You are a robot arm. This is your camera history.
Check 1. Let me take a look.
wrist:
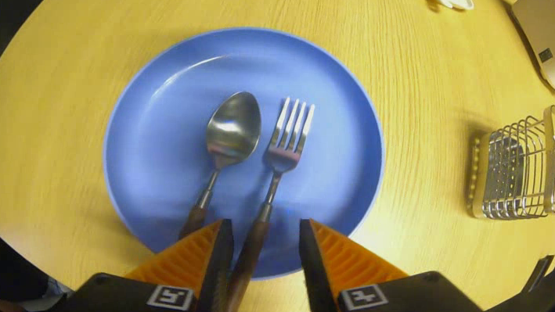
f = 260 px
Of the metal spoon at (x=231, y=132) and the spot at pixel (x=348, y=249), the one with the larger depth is the metal spoon at (x=231, y=132).
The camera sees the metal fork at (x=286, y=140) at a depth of 19.8 cm.
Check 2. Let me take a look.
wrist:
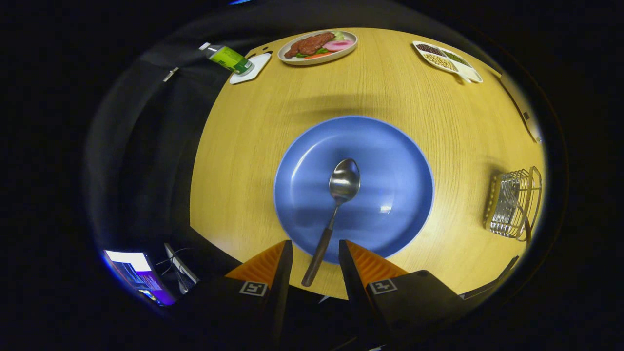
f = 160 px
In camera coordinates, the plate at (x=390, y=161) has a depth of 19.0 cm.
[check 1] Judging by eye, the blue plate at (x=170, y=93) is 20.0 cm from the camera.
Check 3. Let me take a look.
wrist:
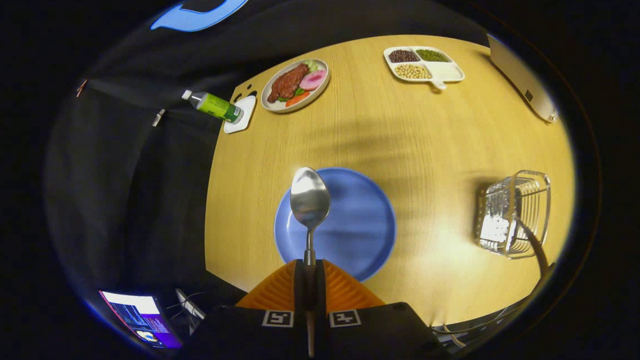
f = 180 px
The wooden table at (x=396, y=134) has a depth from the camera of 28.0 cm.
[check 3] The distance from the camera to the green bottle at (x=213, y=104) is 43.1 cm.
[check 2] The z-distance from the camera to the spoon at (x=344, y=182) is 20.5 cm.
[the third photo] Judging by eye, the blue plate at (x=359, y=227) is 26.6 cm from the camera.
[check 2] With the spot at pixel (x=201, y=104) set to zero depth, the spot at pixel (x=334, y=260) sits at -40.6 cm.
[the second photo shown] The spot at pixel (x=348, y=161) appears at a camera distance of 20.8 cm.
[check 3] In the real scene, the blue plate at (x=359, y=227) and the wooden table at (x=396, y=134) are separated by 18.5 cm, point to point.
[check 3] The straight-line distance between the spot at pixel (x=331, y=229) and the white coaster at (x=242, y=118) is 46.9 cm.
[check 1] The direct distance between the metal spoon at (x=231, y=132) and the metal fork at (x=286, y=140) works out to 4.3 cm.
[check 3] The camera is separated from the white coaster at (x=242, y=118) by 51.2 cm.
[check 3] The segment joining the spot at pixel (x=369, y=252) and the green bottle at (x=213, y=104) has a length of 57.3 cm.
